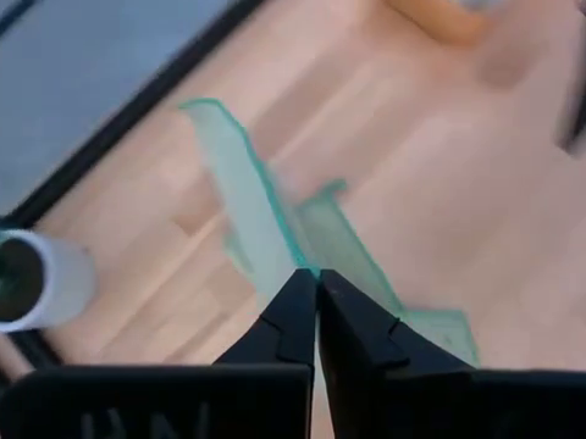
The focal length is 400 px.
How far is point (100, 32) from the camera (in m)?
1.51
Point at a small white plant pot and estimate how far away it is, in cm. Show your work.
Position in the image: (54, 264)
Edge pixels: (25, 330), (56, 239)
Size in pixels = √((56 − 25)² + (330 − 239)²) = 96 px
Physical size ≈ 9.0 cm
Distance = focal length × physical size ÷ size in pixels = 400 × 9.0 ÷ 96 = 37.5 cm
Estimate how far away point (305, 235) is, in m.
0.43
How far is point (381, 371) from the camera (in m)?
0.06
